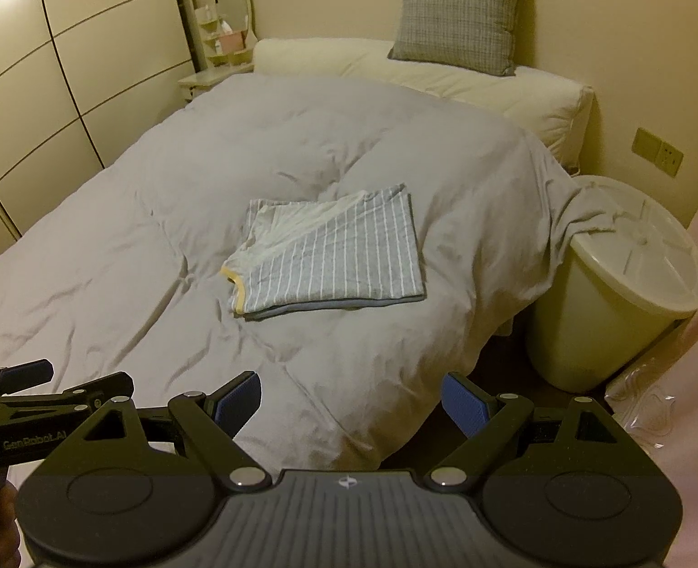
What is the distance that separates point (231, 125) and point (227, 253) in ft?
1.62

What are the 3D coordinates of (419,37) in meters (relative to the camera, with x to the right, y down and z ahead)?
(0.207, -0.752, 0.815)

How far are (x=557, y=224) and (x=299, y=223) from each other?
551 millimetres

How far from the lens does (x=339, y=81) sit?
0.98 meters

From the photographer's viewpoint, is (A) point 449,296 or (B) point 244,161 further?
(B) point 244,161

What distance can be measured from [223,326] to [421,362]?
32.7 centimetres

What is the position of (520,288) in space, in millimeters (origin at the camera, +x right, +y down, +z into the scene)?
(351, 5, 634)

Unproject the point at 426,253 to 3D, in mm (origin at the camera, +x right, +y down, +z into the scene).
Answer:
(135, -55, 584)

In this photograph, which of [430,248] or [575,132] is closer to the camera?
[430,248]

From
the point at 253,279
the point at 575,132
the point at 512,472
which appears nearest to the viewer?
the point at 512,472

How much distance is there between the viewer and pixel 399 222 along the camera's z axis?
599mm

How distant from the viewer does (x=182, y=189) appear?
0.79 metres

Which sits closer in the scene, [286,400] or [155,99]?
[286,400]

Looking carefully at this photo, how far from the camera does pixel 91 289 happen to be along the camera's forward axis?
0.67m

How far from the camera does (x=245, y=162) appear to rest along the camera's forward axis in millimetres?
770

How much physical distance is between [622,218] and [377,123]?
679mm

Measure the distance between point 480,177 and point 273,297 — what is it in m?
0.46

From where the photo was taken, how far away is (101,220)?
0.86 m

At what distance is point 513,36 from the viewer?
0.68m

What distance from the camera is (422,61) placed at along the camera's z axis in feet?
2.86

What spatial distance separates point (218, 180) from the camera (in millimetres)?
744

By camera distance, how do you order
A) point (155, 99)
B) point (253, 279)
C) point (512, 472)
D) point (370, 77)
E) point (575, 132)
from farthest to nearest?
point (155, 99)
point (370, 77)
point (575, 132)
point (253, 279)
point (512, 472)

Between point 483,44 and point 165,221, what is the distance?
976 millimetres
